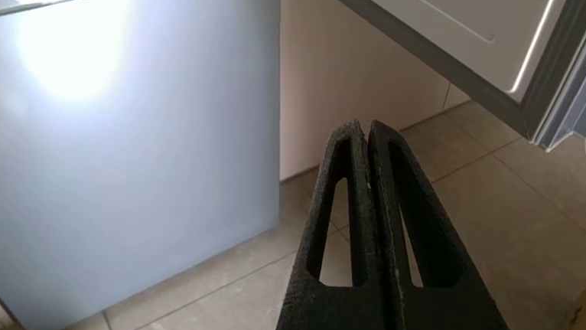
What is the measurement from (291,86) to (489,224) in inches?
27.79

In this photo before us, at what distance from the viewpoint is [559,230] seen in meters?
1.377

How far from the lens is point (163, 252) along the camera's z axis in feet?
3.750

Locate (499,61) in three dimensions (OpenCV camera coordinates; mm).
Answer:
(187, -94, 435)

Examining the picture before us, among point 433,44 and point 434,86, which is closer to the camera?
point 433,44

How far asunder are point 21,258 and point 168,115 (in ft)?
1.243

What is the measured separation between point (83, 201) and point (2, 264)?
0.594 feet

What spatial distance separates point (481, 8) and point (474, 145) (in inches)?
49.72

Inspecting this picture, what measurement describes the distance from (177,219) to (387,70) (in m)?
0.655

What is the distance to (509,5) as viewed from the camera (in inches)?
15.86

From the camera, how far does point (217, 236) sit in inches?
47.87

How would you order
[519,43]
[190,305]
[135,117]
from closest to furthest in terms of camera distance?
[519,43]
[135,117]
[190,305]

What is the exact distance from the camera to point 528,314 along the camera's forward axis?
1.204 meters

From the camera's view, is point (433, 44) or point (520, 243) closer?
point (433, 44)

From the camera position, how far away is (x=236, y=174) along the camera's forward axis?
3.622 ft

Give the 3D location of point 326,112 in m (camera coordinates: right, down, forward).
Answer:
(0.088, -0.137, 1.278)

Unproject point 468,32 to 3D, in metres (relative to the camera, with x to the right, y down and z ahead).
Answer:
(0.165, -0.124, 0.453)

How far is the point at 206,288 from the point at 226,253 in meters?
0.107

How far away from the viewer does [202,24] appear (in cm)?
81.4

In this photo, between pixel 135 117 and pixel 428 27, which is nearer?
pixel 428 27

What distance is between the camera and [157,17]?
2.515 feet

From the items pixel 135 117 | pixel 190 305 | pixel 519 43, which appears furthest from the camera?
pixel 190 305

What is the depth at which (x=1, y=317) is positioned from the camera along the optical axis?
1139mm
